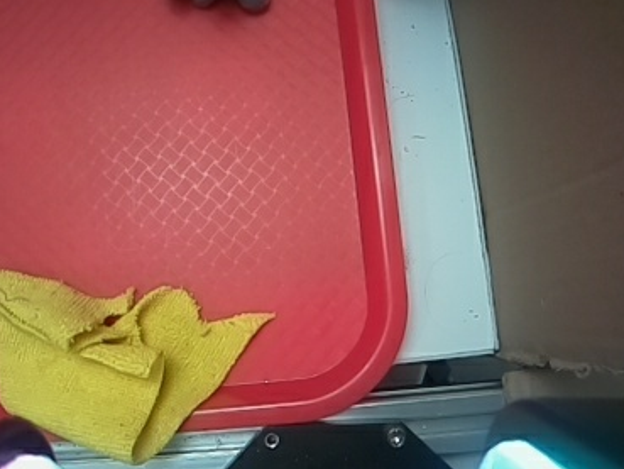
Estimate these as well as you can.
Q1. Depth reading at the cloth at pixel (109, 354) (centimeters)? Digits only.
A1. 28.4

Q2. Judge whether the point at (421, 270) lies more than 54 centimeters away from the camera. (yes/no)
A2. no

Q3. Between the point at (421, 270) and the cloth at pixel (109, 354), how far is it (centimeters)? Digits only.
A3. 17.6

